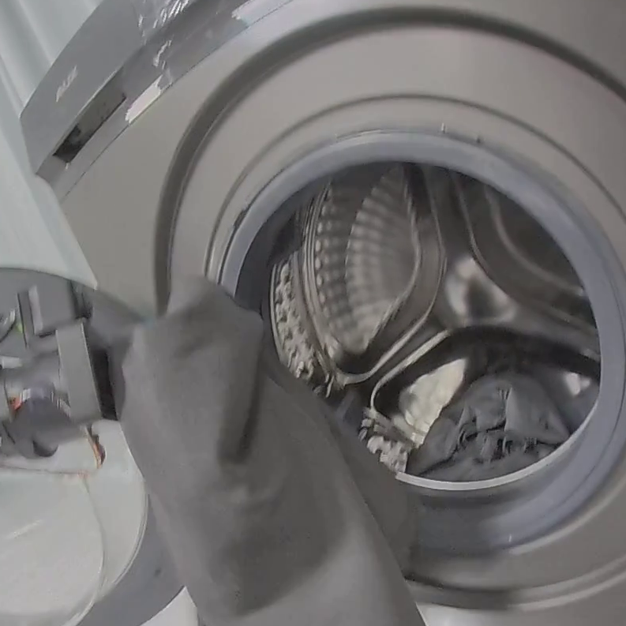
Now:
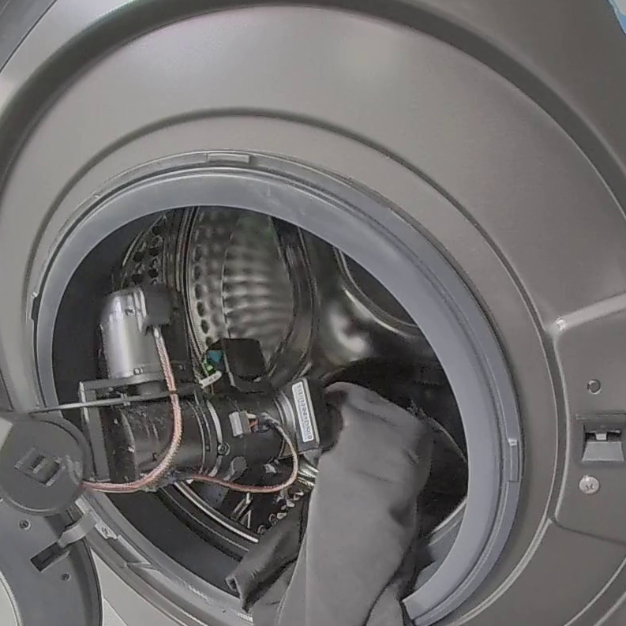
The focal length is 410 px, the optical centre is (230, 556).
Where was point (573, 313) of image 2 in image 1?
out of view
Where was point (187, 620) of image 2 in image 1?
hidden
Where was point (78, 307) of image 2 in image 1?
[272, 222]
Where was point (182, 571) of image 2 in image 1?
hidden
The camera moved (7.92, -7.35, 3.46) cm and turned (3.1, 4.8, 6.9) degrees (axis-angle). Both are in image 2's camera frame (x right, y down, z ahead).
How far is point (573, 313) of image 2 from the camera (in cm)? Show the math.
Match in image 1: out of view, so can't triangulate
Depth ≈ 10.1 cm
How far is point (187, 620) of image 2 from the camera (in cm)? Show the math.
Match in image 1: hidden, so can't triangulate
Depth ≈ 43.8 cm
